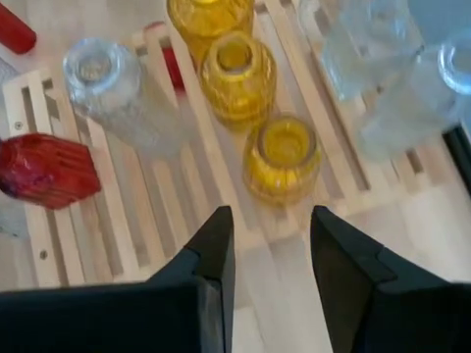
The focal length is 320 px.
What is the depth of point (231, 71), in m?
0.230
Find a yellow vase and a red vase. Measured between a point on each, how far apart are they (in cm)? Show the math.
Yellow vase: pixel (237, 70), depth ~ 22.9 cm
Red vase: pixel (39, 167), depth ~ 24.7 cm
Gap in the image plane ~ 17.0 cm
Depth gap = 24.7 - 22.9 = 1.8 cm
Straight-line distance = sqrt(gap in the image plane**2 + depth gap**2) = sqrt(17.0**2 + 1.8**2) = 17.1 cm
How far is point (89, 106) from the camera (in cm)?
20.3
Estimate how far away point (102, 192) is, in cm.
32.0
